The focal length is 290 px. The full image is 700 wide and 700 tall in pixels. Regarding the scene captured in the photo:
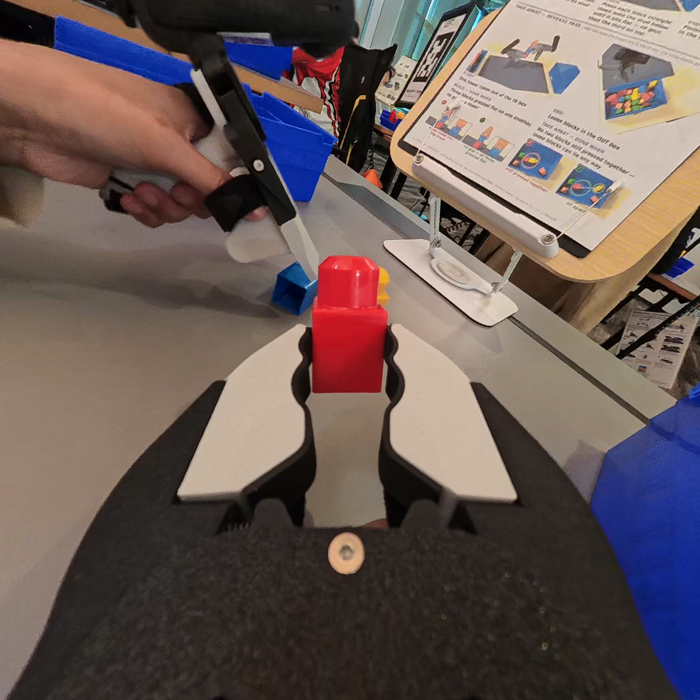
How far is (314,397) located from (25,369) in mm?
168

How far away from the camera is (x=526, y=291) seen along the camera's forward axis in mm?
1492

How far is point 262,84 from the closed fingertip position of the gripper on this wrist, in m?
0.866

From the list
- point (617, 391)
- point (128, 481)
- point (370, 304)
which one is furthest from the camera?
point (617, 391)

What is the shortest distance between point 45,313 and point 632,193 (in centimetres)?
52.4

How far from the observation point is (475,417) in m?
0.081

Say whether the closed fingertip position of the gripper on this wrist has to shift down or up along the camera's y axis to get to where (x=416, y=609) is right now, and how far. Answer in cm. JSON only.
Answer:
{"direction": "down", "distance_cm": 4.8}

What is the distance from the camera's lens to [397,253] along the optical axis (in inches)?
19.07

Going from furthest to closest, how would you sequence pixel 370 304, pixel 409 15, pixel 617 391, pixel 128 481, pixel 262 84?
pixel 409 15 → pixel 262 84 → pixel 617 391 → pixel 370 304 → pixel 128 481

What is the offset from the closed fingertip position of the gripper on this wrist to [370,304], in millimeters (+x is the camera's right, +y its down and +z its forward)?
(10, -10, -18)

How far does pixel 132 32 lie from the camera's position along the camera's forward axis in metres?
0.529

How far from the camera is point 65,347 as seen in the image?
18.1cm

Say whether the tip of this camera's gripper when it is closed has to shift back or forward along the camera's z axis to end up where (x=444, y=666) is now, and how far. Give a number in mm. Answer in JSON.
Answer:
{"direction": "back", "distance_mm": 105}

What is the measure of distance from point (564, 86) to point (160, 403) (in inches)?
20.34

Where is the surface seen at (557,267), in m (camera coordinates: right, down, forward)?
(0.231, -0.092, 0.327)

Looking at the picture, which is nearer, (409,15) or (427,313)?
(427,313)

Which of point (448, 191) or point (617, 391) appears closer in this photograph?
point (448, 191)

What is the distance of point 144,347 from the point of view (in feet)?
0.660

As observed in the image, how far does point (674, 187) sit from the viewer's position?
0.959 ft

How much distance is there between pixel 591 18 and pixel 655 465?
0.480 metres

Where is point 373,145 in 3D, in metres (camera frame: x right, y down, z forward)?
(0.360, -3.082, 4.429)

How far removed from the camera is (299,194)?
19.13 inches

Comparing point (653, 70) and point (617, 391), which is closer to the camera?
point (653, 70)

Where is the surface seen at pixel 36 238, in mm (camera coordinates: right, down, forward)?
(-249, -88, 233)

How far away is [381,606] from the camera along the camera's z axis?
0.043 m

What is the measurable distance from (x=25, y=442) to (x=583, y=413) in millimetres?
485

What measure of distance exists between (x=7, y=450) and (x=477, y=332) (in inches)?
16.96
